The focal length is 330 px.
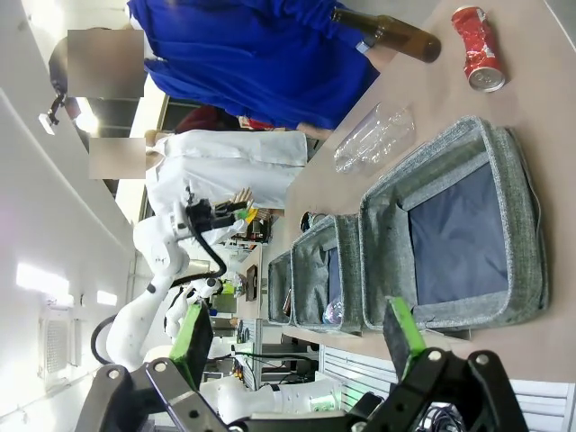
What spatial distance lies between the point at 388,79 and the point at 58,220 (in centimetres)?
299.1

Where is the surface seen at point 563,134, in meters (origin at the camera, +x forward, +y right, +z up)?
(0.249, 0.295, 0.094)

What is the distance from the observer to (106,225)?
3847 mm

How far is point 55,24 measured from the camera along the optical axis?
281.7 cm

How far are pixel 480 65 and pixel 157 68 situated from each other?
0.705m

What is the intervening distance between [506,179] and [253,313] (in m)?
2.304

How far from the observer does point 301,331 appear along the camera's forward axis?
1008 mm

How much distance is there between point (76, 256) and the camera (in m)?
2.883

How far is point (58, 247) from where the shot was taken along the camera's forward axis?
2483 mm

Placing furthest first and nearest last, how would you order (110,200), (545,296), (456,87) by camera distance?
(110,200) > (456,87) > (545,296)

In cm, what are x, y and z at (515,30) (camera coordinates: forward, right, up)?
(29.6, 29.7, 25.2)

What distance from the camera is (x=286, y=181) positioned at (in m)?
1.352

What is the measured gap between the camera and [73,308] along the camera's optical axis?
2.742m

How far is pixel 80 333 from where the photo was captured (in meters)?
2.812

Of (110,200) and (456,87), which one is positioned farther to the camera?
(110,200)

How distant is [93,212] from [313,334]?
342.3 cm

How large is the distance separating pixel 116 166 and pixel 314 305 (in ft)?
3.098

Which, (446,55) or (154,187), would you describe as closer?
(446,55)

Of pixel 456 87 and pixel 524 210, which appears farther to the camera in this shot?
pixel 456 87

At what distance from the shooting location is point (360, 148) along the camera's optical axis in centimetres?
74.0

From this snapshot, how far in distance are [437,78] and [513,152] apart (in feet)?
0.829

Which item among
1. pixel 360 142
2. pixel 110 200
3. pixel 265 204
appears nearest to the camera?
pixel 360 142

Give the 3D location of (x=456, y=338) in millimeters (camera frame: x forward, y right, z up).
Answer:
(366, 219, -151)
